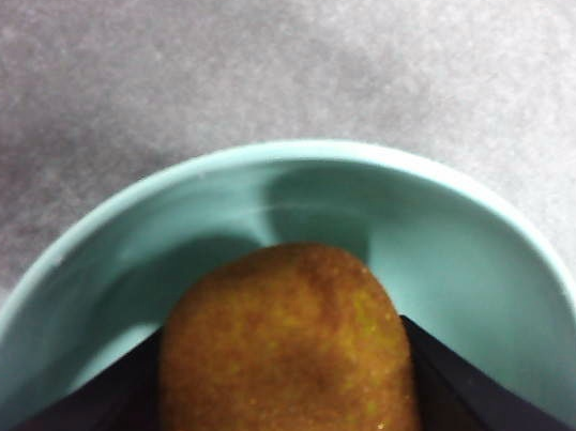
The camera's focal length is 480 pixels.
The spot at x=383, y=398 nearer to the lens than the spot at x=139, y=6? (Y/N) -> Y
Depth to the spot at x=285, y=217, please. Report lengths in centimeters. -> 12.7 centimeters
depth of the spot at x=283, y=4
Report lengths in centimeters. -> 12.9 centimeters
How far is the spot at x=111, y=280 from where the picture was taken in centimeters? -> 11.3 centimeters
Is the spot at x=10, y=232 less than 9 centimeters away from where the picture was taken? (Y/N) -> N
